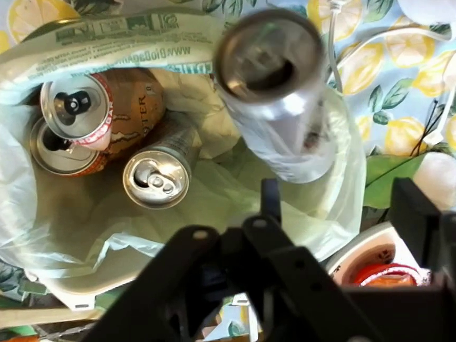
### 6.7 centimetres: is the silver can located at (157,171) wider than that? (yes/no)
no

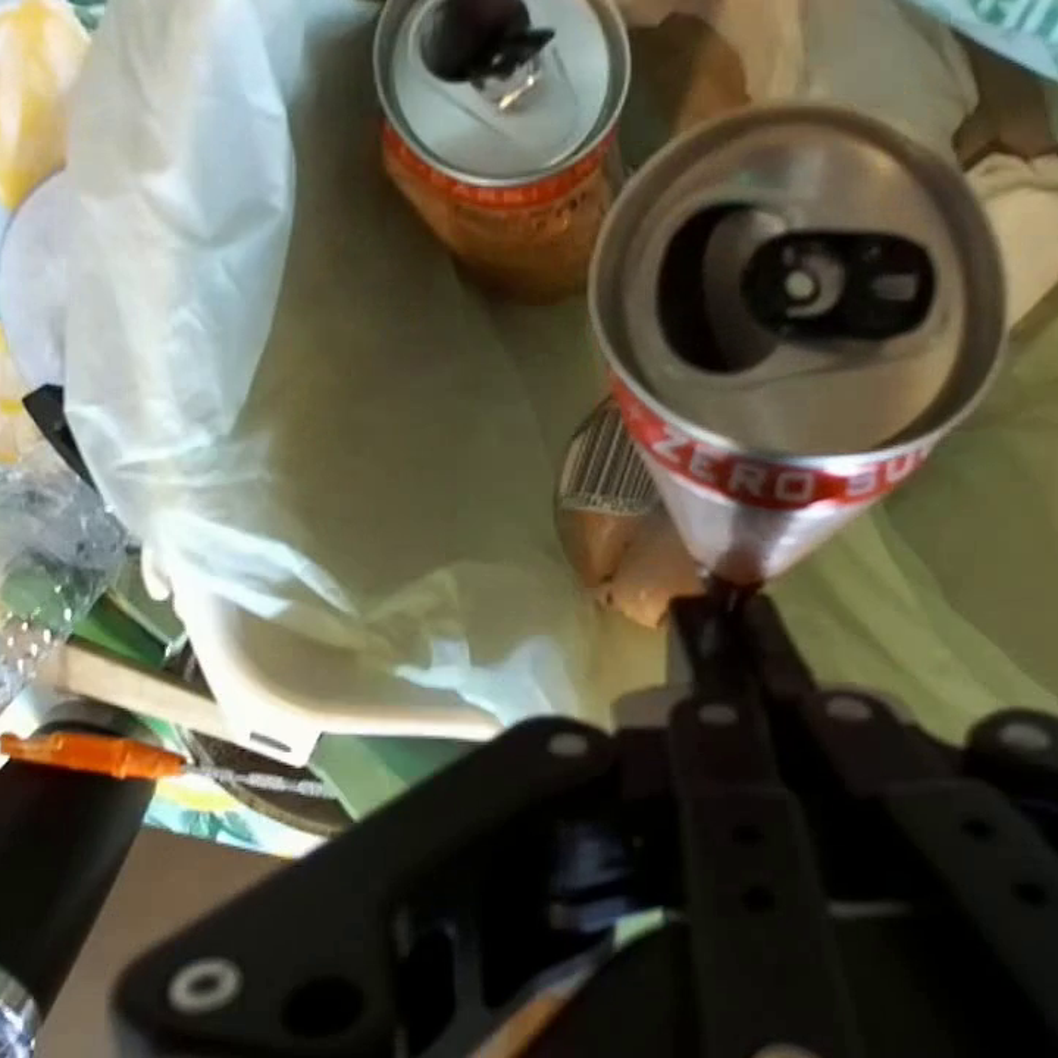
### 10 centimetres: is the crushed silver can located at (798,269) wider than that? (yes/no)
no

